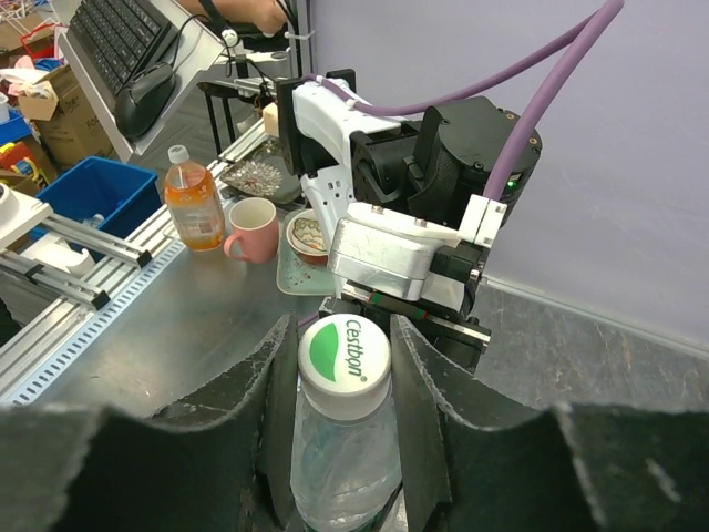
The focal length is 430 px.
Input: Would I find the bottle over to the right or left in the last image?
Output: left
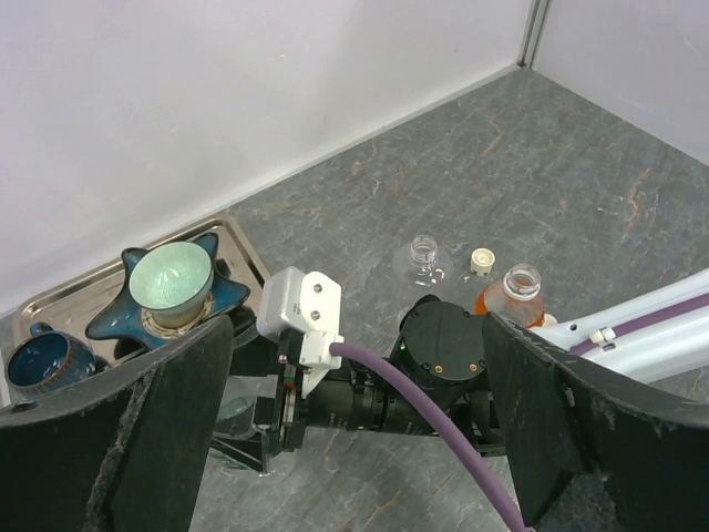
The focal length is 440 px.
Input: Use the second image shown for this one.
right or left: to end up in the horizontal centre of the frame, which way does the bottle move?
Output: left
